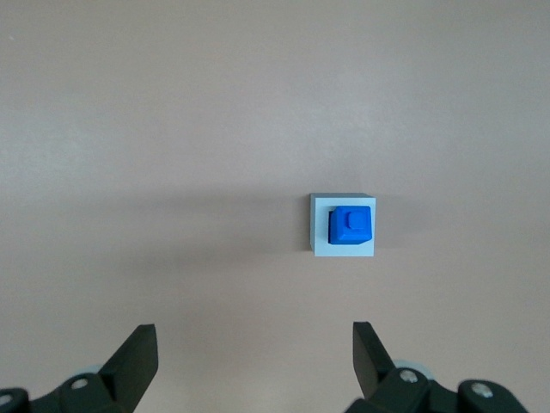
Looking through the camera, the surface at x=155, y=41 is about 540 millimeters away.
In the real scene, the surface at x=155, y=41 and the surface at x=399, y=169 are separated by 459 millimeters, point to point.
The estimated depth of the surface at x=64, y=56 from the camera is 542 millimeters.
The surface at x=222, y=125 and the surface at x=427, y=380 differ in depth, and the closer of them is the surface at x=427, y=380.
The straight-line distance between the surface at x=222, y=125 and the surface at x=64, y=56 is 283 millimeters.
